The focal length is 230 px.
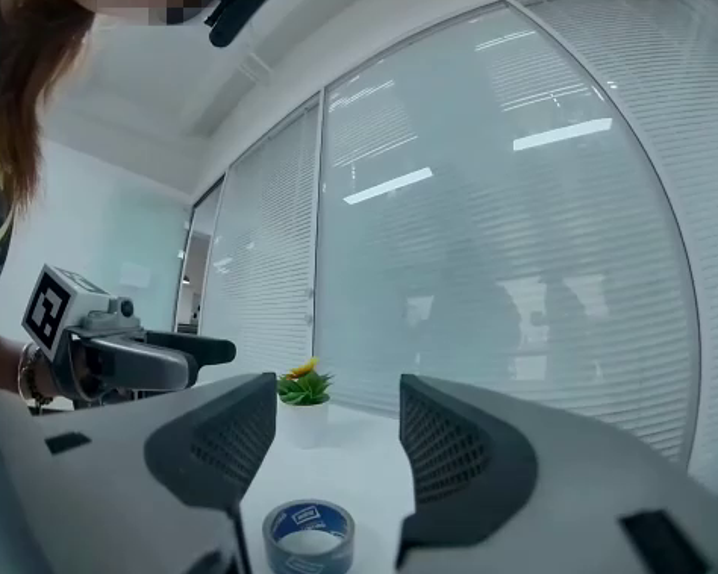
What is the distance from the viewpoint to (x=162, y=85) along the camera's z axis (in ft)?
4.710

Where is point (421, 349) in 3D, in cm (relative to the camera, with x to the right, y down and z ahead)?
(17.1, 16.9, 61.1)

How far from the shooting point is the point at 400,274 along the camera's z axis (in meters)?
0.671

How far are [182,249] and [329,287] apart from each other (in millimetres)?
2189

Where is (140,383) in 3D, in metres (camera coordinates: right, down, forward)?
(-0.136, 0.066, 0.103)

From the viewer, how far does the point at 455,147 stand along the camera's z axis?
617mm

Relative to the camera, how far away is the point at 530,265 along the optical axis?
1.608 ft

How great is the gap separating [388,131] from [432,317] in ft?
2.290

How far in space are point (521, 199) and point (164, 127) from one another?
140.57 inches

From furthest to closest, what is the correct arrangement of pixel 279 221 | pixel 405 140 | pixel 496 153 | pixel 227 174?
pixel 227 174 > pixel 279 221 > pixel 405 140 > pixel 496 153

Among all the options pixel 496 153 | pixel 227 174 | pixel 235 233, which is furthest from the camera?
pixel 227 174

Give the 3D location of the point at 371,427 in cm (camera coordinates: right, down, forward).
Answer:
(3.7, 35.3, 53.3)

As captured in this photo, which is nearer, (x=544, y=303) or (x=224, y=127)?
(x=544, y=303)

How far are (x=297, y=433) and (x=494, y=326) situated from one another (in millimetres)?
503

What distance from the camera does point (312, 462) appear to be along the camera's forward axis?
14.37 inches

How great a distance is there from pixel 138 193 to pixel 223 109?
146.9cm

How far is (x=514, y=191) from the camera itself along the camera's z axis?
52.0 centimetres

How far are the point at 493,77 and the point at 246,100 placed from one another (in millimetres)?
2505

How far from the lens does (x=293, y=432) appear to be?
416 millimetres

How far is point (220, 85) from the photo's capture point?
1.600 metres

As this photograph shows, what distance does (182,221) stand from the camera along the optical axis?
2025 millimetres

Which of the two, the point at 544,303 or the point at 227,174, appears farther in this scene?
the point at 227,174

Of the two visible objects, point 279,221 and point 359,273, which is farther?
point 279,221
